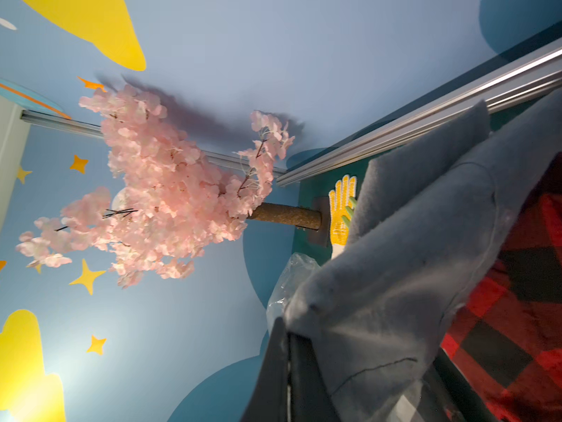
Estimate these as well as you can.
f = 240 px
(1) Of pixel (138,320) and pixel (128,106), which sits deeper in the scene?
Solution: Pixel (138,320).
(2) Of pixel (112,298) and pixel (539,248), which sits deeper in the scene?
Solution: Pixel (112,298).
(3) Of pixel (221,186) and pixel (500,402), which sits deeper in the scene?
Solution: Pixel (221,186).
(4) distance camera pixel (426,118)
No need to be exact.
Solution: About 336 mm.
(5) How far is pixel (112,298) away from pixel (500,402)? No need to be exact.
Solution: About 1023 mm.
